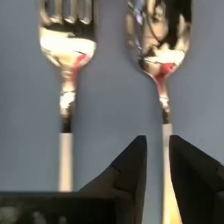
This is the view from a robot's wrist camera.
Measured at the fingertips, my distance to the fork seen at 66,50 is 6 cm.
